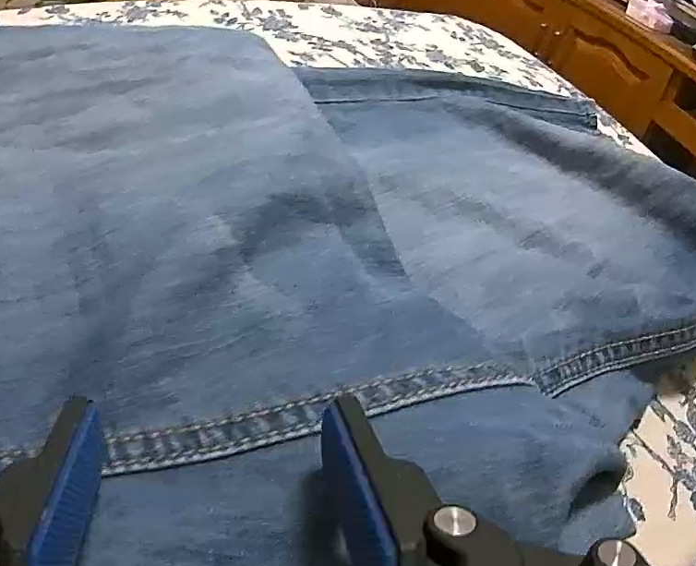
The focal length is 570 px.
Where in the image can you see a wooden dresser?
(589,52)

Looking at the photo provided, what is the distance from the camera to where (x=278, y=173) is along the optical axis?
0.196 m

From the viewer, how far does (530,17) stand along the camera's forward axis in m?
1.465

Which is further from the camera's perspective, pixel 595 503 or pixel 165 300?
pixel 165 300

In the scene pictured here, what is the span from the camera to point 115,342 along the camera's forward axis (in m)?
0.142

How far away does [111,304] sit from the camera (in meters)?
0.148

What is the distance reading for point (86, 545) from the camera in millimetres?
103

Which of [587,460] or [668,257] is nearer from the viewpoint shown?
[587,460]

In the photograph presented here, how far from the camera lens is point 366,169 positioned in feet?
0.869

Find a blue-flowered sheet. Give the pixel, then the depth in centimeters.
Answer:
(405,33), 45.5 centimeters

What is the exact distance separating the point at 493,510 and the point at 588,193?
264mm

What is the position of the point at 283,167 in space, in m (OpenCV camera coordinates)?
(-0.022, -0.041, 0.198)

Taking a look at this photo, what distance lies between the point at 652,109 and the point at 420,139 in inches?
48.14

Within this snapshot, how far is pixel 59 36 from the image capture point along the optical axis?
0.197m

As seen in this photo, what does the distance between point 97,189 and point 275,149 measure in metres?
0.066

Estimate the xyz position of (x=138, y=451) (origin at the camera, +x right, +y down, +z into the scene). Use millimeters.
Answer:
(-48, 41, 123)

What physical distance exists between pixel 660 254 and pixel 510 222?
0.108 m

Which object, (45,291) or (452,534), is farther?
(45,291)

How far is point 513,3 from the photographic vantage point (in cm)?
150.0
